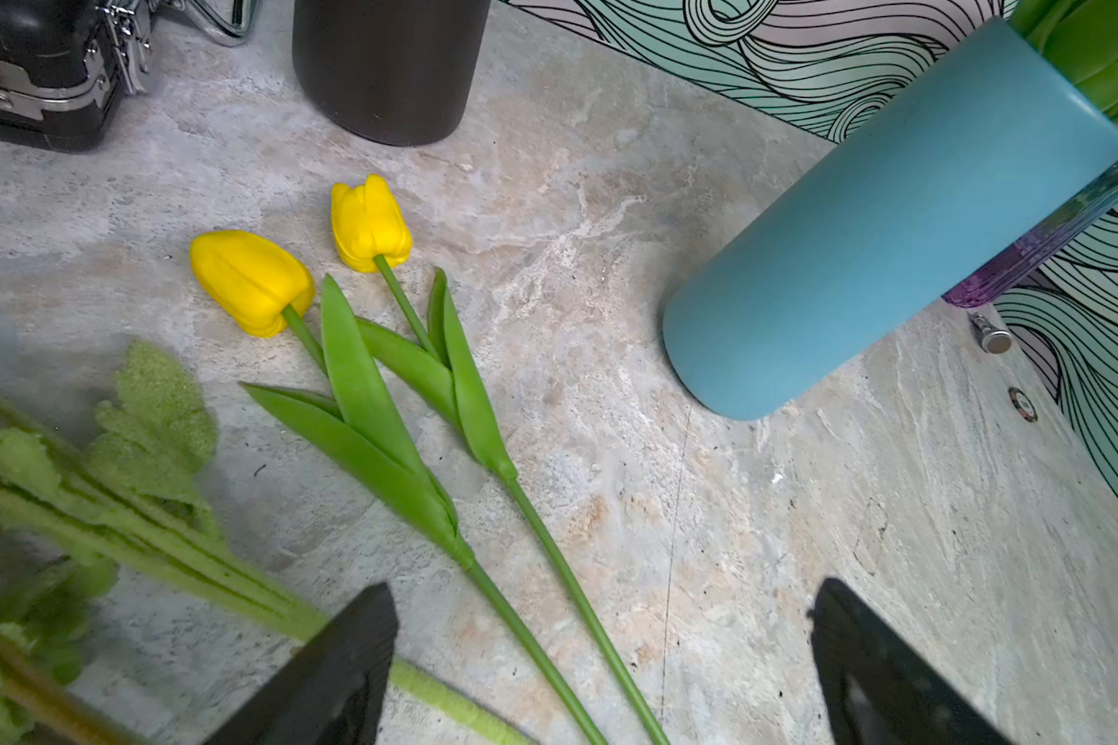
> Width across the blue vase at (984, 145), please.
8.2 centimetres
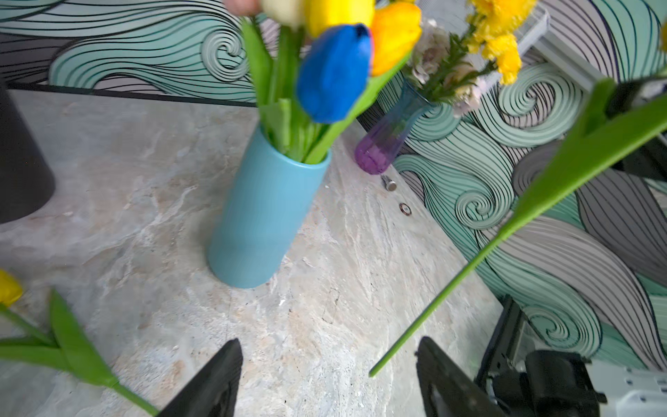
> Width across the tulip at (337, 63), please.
3.3 centimetres
